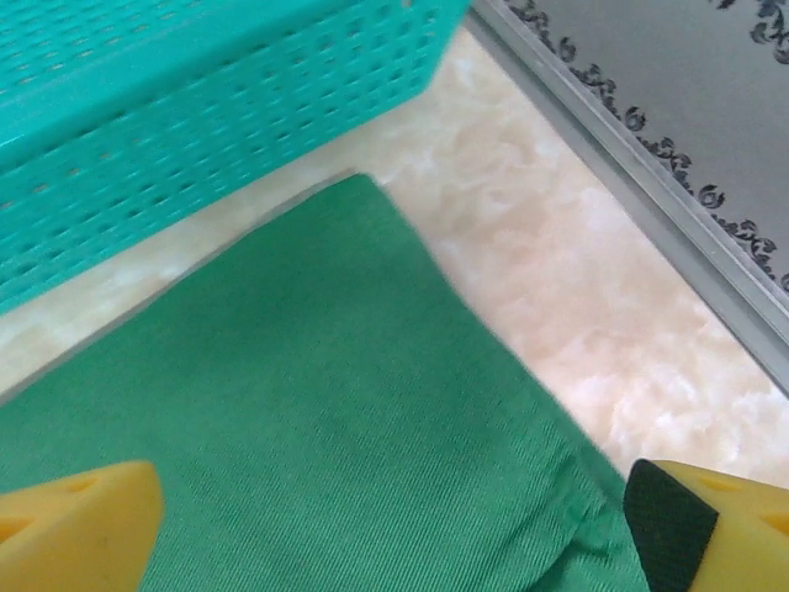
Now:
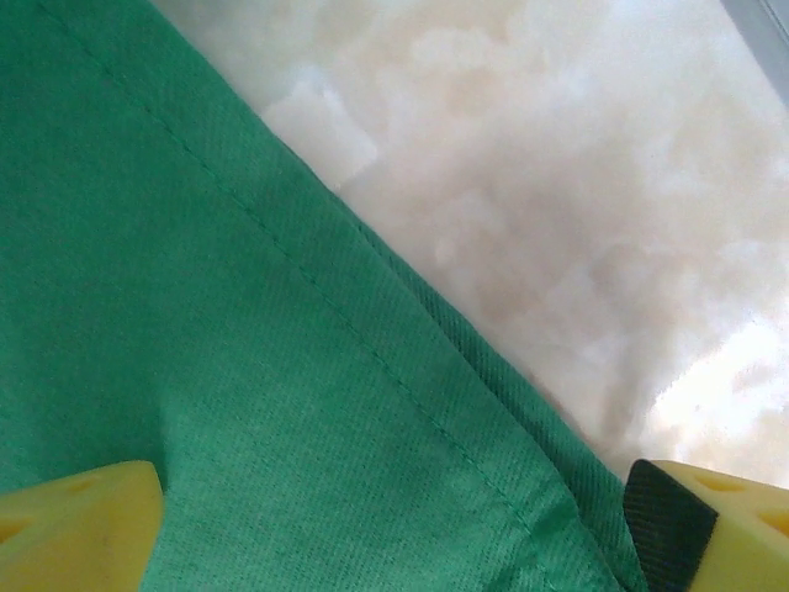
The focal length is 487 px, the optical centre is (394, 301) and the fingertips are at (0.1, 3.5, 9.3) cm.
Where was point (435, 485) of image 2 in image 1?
[499, 442]
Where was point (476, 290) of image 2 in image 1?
[523, 342]
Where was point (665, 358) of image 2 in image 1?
[628, 391]
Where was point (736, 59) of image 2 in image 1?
[650, 250]
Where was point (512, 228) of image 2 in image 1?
[541, 316]
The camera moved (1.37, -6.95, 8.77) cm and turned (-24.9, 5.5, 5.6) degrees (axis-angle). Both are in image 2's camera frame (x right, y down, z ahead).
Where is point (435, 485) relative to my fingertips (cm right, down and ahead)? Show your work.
Match in image 1: (499, 442)
Lens distortion: small
With the camera's turn undone = (499, 442) rotated by (24.9, -5.5, -5.6) degrees = (451, 217)
Disparity in y = 217 − 485 = -268 px
Pixels from centre = 217 − 301 = -84 px
Depth = (focal length × move down − pixels from centre × move ahead) ÷ disparity = (487 × (-6.95) − (-84) × 8.77) ÷ (-268) = (-3384.65 − (-736.68)) ÷ (-268) = -2647.97 ÷ (-268) = 9.9 cm
Right of the camera = (x − centre x) × depth ÷ focal length = (435 − 394) × 9.9 ÷ 487 = 0.8 cm
Down from the camera = (y − centre y) × depth ÷ focal length = (485 − 301) × 9.9 ÷ 487 = 3.7 cm
From the fingertips = (right, down, depth) − fingertips = (0.8, 3.7, 9.9) − (0.1, 3.5, 9.3) = (0.7, 0.2, 0.6) cm
Between the fingers? yes
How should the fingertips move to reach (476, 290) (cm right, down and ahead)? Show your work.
Match in image 1: (523, 342)
Lens distortion: small
With the camera's turn undone = (523, 342) rotated by (24.9, -5.5, -5.6) degrees = (473, 113)
Disparity in y = 113 − 290 = -177 px
Pixels from centre = 113 − 301 = -188 px
Depth = (focal length × move down − pixels from centre × move ahead) ÷ disparity = (487 × (-6.95) − (-188) × 8.77) ÷ (-177) = (-3384.65 − (-1648.76)) ÷ (-177) = -1735.89 ÷ (-177) = 9.8 cm
Right of the camera = (x − centre x) × depth ÷ focal length = (476 − 394) × 9.8 ÷ 487 = 1.7 cm
Down from the camera = (y − centre y) × depth ÷ focal length = (290 − 301) × 9.8 ÷ 487 = -0.2 cm
From the fingertips = (right, down, depth) − fingertips = (1.7, -0.2, 9.8) − (0.1, 3.5, 9.3) = (1.6, -3.7, 0.5) cm
Between the fingers? no
